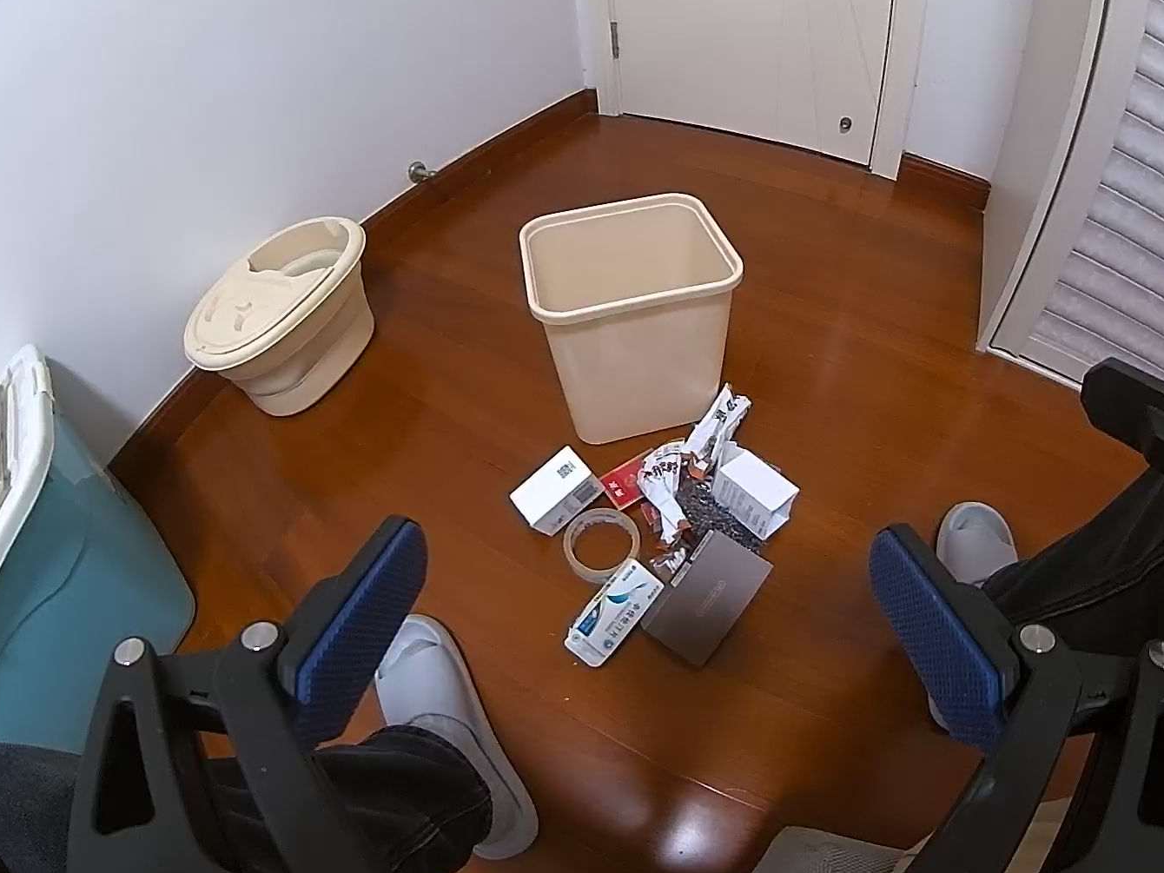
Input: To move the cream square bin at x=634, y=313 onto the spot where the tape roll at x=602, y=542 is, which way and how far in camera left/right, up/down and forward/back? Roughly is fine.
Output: left: 40 mm, down: 273 mm, forward: 68 mm
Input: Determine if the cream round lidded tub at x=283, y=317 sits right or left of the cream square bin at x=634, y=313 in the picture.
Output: left
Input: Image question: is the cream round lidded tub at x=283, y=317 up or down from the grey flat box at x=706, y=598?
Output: up
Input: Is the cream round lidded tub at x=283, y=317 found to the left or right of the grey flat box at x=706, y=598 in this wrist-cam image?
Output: left
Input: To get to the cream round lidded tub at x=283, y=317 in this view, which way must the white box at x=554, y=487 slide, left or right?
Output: left
